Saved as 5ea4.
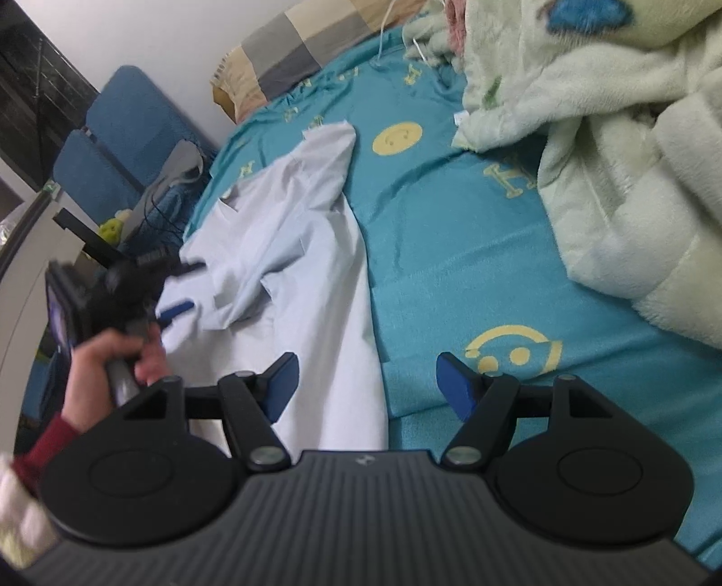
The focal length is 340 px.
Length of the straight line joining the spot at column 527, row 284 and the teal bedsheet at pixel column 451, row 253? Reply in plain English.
I'd say 2.8 in.
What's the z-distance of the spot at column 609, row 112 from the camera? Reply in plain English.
Estimated at 5.6 in.
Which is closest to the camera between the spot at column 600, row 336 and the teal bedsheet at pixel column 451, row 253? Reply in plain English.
The spot at column 600, row 336, it seems.
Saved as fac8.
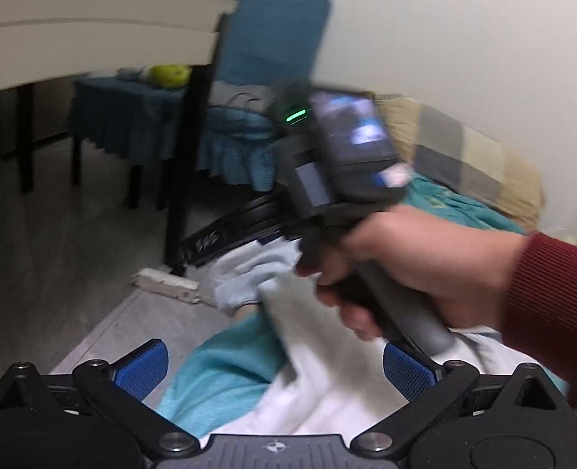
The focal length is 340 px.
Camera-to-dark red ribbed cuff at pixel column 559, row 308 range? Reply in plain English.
5.0 in, roughly.
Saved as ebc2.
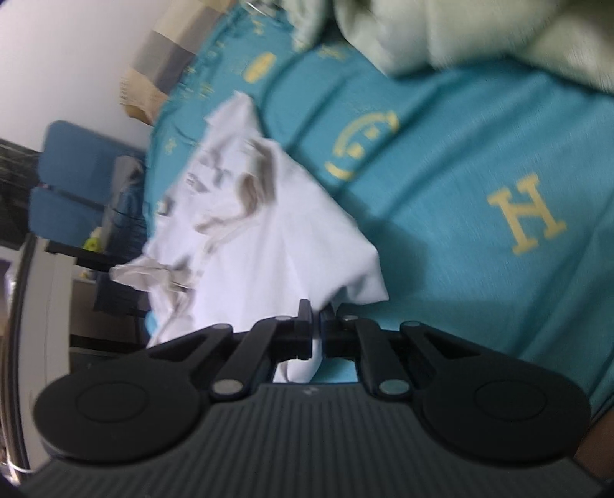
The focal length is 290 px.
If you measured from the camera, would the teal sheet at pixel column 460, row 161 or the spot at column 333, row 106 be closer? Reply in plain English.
It looks like the teal sheet at pixel column 460, row 161 is nearer.
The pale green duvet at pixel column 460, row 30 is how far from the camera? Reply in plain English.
Close to 5.3 in.
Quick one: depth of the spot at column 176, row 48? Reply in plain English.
The depth is 28.8 in.
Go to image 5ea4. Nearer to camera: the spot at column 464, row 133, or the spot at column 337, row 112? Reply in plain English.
That's the spot at column 464, row 133.
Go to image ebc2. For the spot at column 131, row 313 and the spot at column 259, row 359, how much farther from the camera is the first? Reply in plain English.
49.4 in farther.
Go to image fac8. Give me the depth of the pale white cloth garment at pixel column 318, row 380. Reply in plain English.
The camera is 10.3 in from the pale white cloth garment at pixel column 318, row 380.
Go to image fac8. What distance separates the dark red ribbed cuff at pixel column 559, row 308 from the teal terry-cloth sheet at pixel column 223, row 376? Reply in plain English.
Looks like 10.3 in.
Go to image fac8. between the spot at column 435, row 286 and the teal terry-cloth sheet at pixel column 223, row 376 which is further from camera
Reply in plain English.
That's the teal terry-cloth sheet at pixel column 223, row 376.
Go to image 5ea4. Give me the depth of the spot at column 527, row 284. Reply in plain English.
I'd estimate 8.6 in.
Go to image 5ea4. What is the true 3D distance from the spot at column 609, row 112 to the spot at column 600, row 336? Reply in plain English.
roughly 5.3 in
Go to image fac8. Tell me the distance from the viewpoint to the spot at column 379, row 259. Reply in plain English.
Around 7.2 in.
